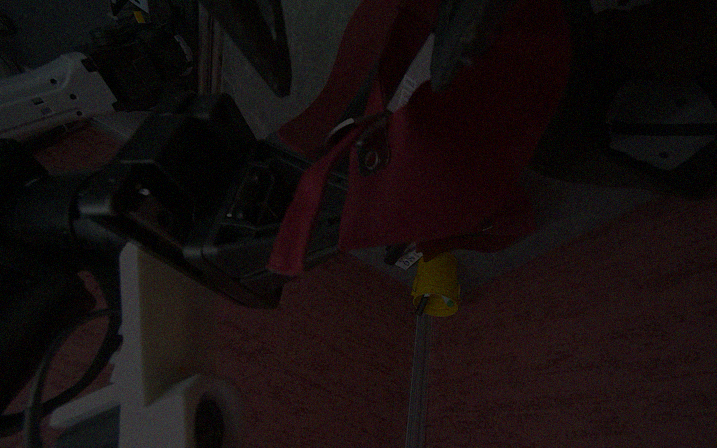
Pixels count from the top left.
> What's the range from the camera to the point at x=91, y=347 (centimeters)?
43.0
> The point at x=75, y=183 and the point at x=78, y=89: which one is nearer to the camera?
point at x=75, y=183
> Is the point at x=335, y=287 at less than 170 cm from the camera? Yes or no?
Yes
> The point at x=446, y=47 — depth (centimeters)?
7.8
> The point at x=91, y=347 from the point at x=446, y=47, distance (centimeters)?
65.1
